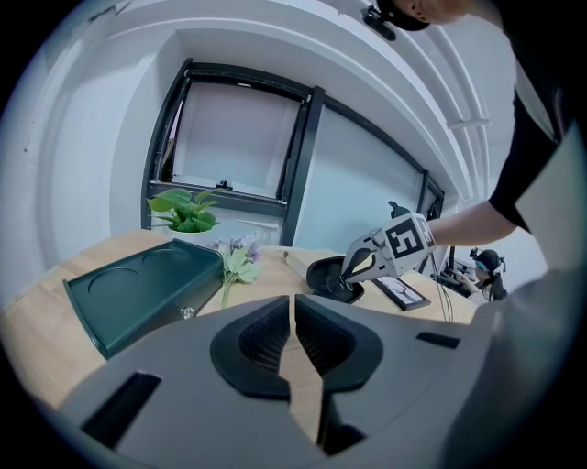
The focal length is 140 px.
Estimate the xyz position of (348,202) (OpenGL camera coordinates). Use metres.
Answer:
(0.483, 0.235, -1.105)

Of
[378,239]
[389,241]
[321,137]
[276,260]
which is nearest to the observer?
[389,241]

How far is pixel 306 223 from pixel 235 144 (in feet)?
2.54

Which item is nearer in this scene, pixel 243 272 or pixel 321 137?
pixel 243 272

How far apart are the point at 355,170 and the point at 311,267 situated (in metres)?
1.07

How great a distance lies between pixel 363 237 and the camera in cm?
27.5

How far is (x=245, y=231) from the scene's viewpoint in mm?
889

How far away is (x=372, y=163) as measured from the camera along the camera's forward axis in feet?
3.57

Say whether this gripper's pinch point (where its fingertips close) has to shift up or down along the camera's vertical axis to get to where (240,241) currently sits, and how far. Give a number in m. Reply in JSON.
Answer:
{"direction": "up", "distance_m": 0.027}

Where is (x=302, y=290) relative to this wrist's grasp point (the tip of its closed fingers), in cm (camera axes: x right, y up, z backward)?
(1.8, -9.9, -21.9)

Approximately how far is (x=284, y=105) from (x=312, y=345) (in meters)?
1.21

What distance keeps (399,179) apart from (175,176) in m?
2.08

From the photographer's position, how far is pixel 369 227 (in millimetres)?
1250

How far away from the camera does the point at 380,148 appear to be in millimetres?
1072

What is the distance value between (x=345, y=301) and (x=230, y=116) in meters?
1.18

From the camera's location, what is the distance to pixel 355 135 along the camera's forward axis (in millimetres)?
965

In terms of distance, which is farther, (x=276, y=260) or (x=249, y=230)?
(x=249, y=230)

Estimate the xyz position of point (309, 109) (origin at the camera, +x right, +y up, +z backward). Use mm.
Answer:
(114, 787, -717)

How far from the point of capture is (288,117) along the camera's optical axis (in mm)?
830

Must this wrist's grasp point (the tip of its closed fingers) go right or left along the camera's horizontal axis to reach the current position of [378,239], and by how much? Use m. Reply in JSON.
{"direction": "right", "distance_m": 0.150}

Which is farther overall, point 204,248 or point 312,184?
point 312,184

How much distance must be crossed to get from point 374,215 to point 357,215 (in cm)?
24.2

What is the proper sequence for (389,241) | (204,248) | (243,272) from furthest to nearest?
(243,272)
(204,248)
(389,241)

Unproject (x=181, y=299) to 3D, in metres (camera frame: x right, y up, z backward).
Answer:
(-0.152, -0.095, -0.146)

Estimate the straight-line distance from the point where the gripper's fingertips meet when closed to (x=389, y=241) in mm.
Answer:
188

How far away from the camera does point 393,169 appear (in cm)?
118.6

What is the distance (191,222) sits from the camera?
27.9 centimetres
